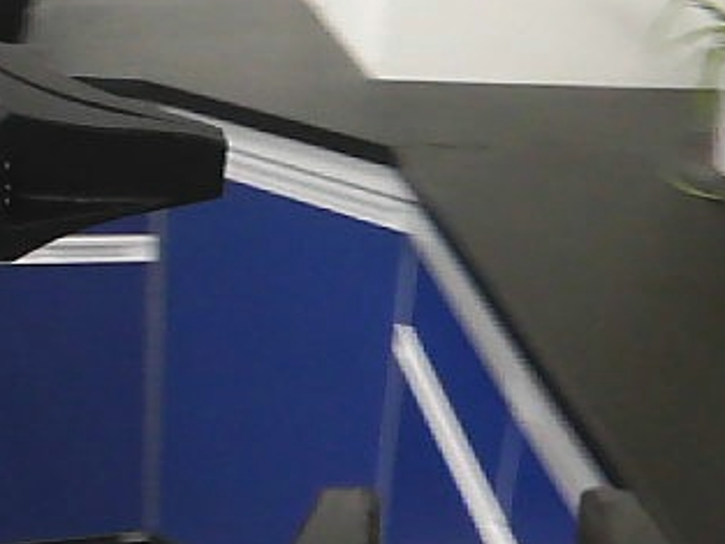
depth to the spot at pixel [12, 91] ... 34cm
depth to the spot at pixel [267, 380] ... 143cm
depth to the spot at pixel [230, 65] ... 148cm
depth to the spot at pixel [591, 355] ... 81cm
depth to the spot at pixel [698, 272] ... 97cm
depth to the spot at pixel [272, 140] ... 131cm
